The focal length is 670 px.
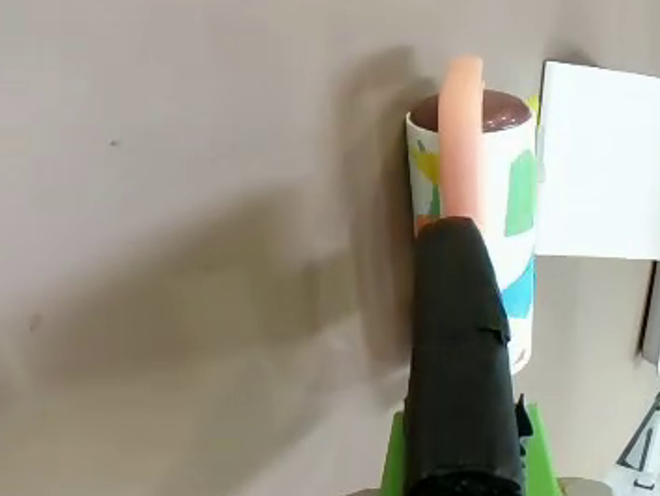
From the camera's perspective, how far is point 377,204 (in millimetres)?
229

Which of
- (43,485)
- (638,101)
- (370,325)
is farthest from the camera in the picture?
(638,101)

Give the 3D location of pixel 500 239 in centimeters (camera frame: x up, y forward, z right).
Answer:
(0.3, 20.1, 5.2)

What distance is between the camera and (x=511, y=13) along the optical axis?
0.28 m

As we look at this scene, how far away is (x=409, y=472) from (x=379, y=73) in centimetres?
14.3

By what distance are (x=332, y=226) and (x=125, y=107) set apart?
8.6 cm

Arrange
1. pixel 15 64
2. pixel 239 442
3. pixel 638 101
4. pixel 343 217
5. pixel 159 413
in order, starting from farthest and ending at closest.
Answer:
pixel 638 101 → pixel 343 217 → pixel 239 442 → pixel 159 413 → pixel 15 64

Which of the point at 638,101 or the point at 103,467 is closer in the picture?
the point at 103,467

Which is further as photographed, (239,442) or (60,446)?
(239,442)

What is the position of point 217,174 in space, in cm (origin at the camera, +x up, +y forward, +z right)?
(1.9, 16.8, -2.9)

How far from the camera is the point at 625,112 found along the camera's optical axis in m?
0.33

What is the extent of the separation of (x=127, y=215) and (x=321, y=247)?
2.92 inches

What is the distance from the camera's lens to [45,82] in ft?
0.41

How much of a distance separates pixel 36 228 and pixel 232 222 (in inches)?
2.26

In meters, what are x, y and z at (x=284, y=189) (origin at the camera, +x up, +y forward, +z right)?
(0.017, 0.189, -0.013)

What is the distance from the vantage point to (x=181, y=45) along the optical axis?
150 millimetres

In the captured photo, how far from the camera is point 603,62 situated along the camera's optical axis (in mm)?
407

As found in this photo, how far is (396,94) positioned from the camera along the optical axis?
22.4 centimetres

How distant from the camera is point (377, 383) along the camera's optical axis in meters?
0.25

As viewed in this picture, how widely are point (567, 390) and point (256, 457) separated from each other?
0.36 m

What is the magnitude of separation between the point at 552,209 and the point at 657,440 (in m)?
2.39

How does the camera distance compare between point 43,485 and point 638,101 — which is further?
point 638,101

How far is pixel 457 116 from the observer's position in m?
0.18
